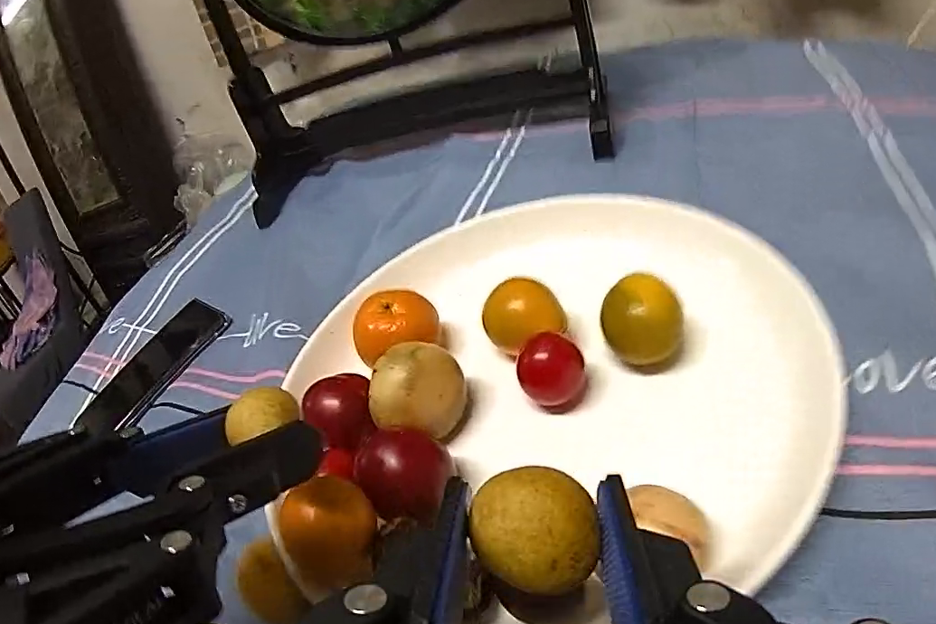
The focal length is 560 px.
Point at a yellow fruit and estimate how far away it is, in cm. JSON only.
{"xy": [643, 323], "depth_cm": 23.2}
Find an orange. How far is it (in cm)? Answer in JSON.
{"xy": [397, 315], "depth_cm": 26.3}
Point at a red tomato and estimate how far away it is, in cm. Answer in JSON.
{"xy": [547, 364], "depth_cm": 23.0}
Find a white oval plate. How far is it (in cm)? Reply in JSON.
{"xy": [743, 425], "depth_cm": 21.5}
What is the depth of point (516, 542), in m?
0.100
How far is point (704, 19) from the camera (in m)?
0.901
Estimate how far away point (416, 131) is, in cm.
49.3
